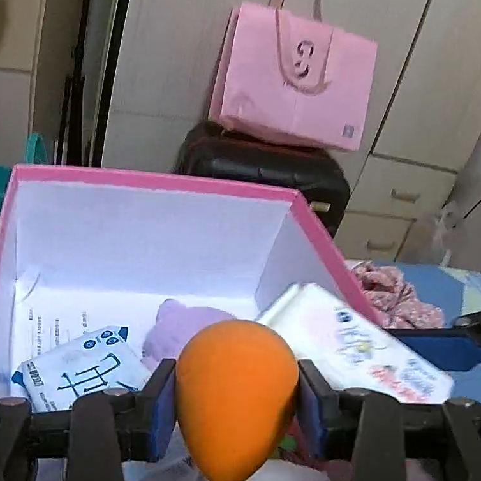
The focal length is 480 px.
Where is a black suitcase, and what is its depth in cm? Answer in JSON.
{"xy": [265, 172], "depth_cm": 94.4}
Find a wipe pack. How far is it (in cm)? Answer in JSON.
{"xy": [354, 344], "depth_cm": 17.2}
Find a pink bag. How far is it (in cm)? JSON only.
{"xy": [290, 76], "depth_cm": 91.9}
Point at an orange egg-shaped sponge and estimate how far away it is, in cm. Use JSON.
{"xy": [235, 408], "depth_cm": 12.3}
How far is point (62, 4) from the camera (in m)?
0.994
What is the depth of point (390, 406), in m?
0.096
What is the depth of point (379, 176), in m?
1.271
